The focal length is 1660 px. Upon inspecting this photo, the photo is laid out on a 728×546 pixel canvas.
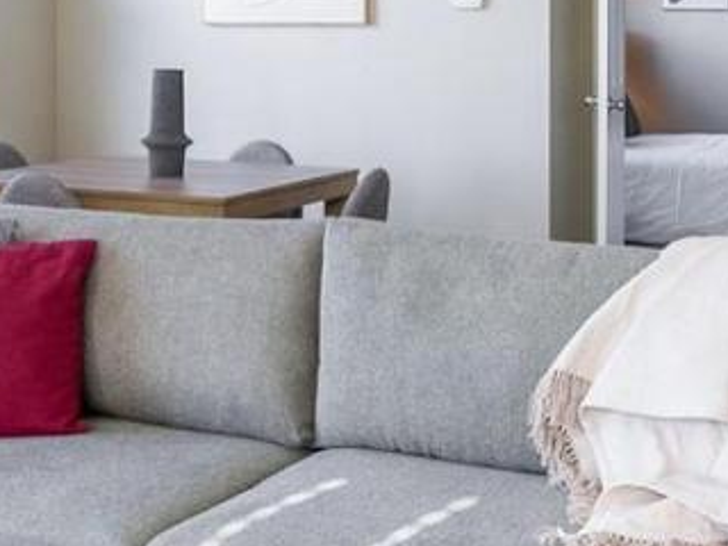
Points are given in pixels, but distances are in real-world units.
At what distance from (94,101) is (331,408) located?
4.07 meters

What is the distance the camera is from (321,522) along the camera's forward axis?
2557mm

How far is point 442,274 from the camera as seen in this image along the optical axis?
117 inches

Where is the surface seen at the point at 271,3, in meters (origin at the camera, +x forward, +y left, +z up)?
(6.49, 0.36, 1.06)

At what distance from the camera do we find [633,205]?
27.5 feet

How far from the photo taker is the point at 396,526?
2.54m

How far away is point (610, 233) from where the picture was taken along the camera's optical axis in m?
6.28

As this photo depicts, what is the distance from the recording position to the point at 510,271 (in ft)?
9.65

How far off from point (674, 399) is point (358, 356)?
0.64m

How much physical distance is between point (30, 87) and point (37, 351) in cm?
386

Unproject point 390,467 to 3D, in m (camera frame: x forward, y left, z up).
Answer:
(2.88, -0.04, -0.33)

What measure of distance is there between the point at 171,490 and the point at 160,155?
8.34ft

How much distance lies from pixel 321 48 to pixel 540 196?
3.41ft

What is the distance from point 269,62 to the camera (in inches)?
258

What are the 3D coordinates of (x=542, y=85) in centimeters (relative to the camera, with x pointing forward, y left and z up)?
(614, -65, 69)

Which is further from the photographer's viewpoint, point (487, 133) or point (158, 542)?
point (487, 133)

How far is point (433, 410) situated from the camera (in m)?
2.93

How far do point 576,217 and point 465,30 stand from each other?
0.88 meters

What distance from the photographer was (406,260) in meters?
3.01

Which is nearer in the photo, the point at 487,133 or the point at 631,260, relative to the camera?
the point at 631,260
